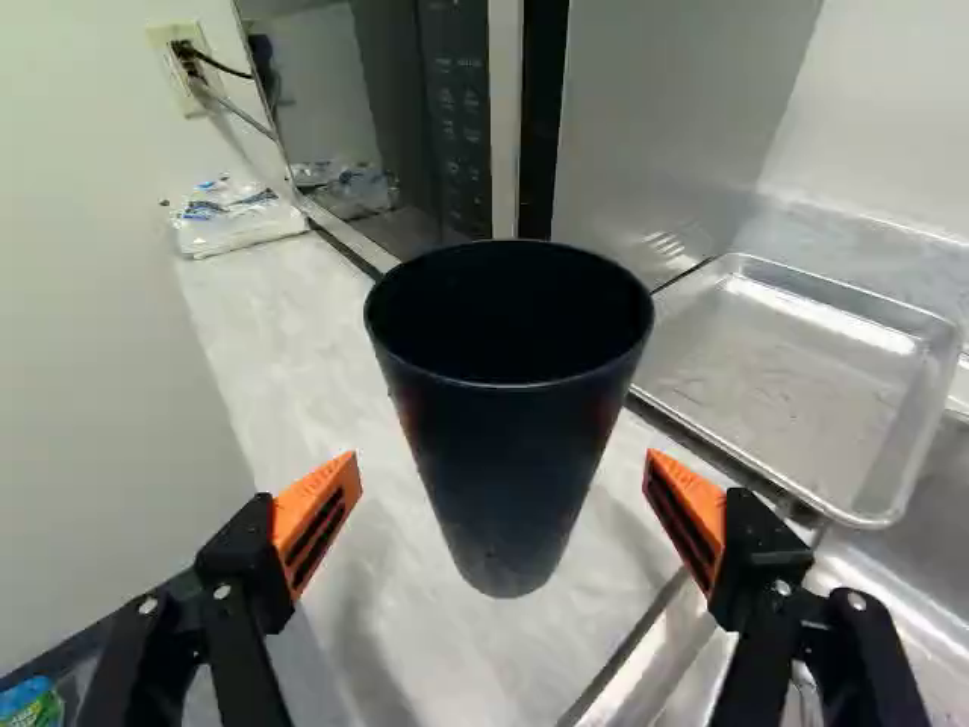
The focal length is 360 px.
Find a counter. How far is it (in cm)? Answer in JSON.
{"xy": [273, 341], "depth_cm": 38.2}
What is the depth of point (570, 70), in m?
0.17
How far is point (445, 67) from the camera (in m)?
0.19
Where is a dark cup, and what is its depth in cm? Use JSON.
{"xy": [509, 411], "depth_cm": 9.0}
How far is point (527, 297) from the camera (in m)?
0.16
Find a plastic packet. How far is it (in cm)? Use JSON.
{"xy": [235, 214], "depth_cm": 54.8}
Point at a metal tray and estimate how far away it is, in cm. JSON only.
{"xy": [794, 364], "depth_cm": 33.5}
